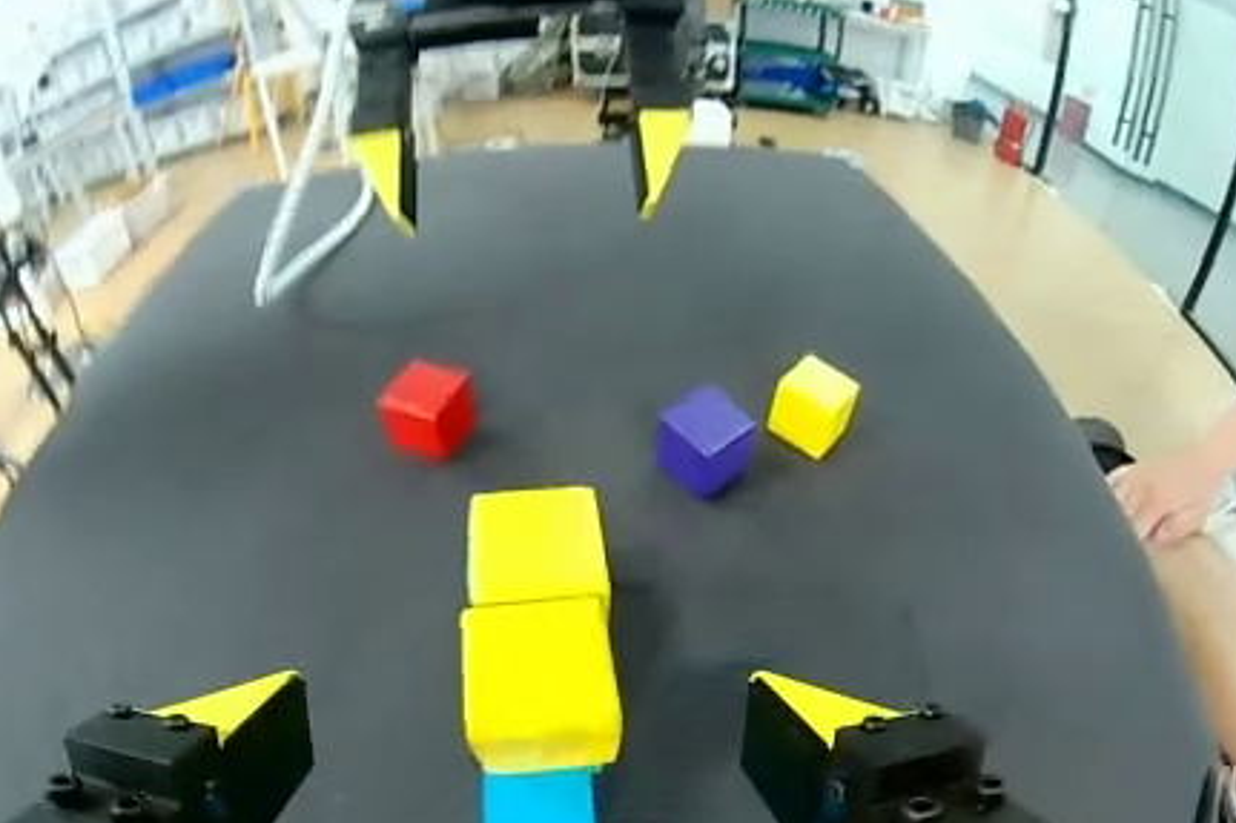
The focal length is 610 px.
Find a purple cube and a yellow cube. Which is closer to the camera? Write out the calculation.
Purple cube: at (706, 431), depth ≈ 24.2 cm
Yellow cube: at (540, 692), depth ≈ 11.4 cm
Comparison: 11.4 < 24.2
Answer: yellow cube
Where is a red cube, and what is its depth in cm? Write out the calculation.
Location: (425, 405)
Edge pixels: (379, 410), (474, 410)
Size in the image = 474 - 379 = 95 px
Real size ≈ 4.3 cm
Distance from the camera = focal length * real size / size in the image = 610 * 4.3 / 95 = 27.6 cm
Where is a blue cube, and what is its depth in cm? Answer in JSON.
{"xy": [540, 812], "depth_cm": 14.8}
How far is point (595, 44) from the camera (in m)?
2.908
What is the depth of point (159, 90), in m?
2.978
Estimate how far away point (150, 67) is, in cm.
290.4
